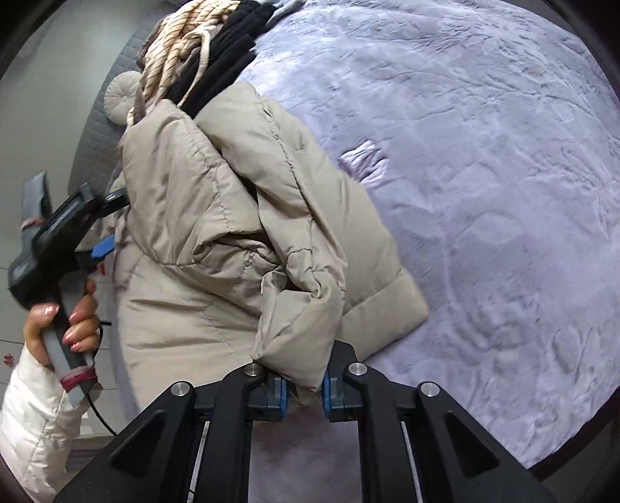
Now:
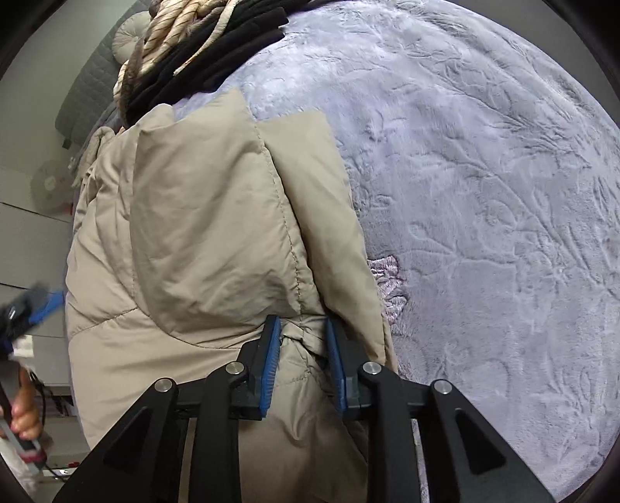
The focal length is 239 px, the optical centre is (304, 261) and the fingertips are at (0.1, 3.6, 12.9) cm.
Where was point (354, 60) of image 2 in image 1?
[311, 51]
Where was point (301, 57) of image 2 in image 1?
[274, 64]
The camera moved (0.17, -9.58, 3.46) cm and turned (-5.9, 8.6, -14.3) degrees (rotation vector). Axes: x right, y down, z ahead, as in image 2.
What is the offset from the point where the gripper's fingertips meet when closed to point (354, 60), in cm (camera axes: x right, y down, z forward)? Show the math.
Same point in image 1: (311, 51)
Lens distortion: too large to triangulate
Depth by eye ~ 15.4 cm
Right of the camera ~ 4.6 cm
Down from the camera ~ -18.3 cm
Offset = (right, down, depth) - fingertips = (4.6, -18.3, 15.4) - (0.1, 3.6, 12.9) = (4.5, -21.9, 2.5) cm
Between the fingers? no
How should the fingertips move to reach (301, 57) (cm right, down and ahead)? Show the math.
Same point in image 1: (274, 64)
Lens distortion: too large to triangulate
Depth by eye ~ 17.6 cm
Right of the camera ~ -0.3 cm
Down from the camera ~ -20.9 cm
Offset = (right, down, depth) - fingertips = (-0.3, -20.9, 17.6) - (0.1, 3.6, 12.9) = (-0.4, -24.5, 4.7) cm
Between the fingers? no
